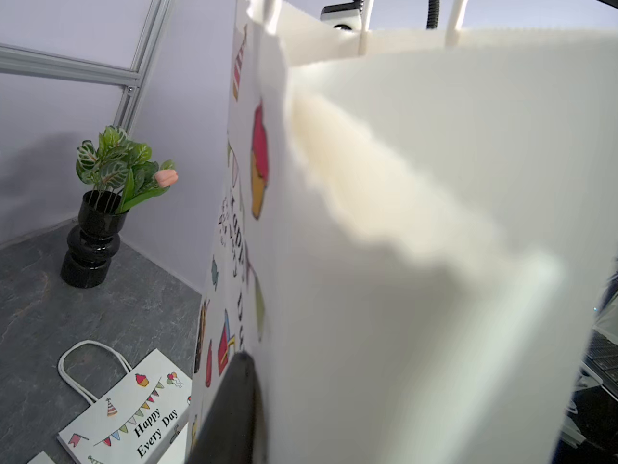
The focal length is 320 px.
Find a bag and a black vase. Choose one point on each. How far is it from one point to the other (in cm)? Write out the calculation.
Bag: pixel (118, 438), depth ≈ 48.7 cm
Black vase: pixel (93, 239), depth ≈ 66.6 cm
Offset across the image ≈ 28.4 cm
Depth offset = 66.6 − 48.7 = 17.9 cm
Straight-line distance = √(offset across the image² + depth offset²) = √(28.4² + 17.9²) = 33.6 cm
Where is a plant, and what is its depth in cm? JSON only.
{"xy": [115, 167], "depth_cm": 65.8}
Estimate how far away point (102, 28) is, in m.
0.685
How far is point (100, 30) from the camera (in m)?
0.684
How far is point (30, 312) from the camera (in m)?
0.592
